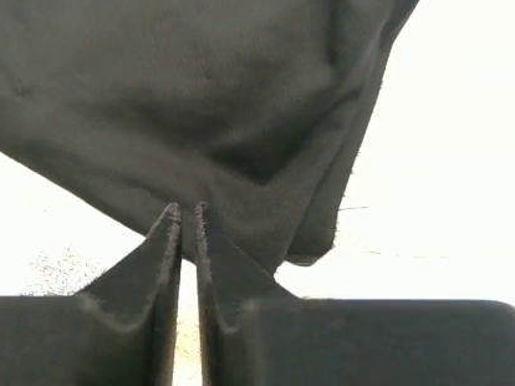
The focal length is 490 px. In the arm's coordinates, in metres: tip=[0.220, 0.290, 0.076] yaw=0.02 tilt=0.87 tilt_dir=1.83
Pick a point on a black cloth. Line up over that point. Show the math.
Black cloth: at (164, 25)
Going straight down, the gripper lands at: (218, 198)
Error right in the image ≈ -0.019 m
Error up in the image ≈ 0.065 m
Image right, in the arm's axes = (cos(yaw), sin(yaw)) = (cos(0.02), sin(0.02)) = (1.000, 0.020)
Image up, in the arm's axes = (-sin(yaw), cos(yaw)) = (-0.020, 1.000)
Move = error right × image right + error up × image up = -0.019 × (1.000, 0.020) + 0.065 × (-0.020, 1.000) = (-0.020, 0.065) m
Goal = tip + move = (0.220, 0.290) + (-0.020, 0.065) = (0.200, 0.355) m
Length of the move = √((-0.020)² + 0.065²) = 0.068 m
Lined up to begin with (within 0.02 m)? 0.068 ≥ 0.02, so no
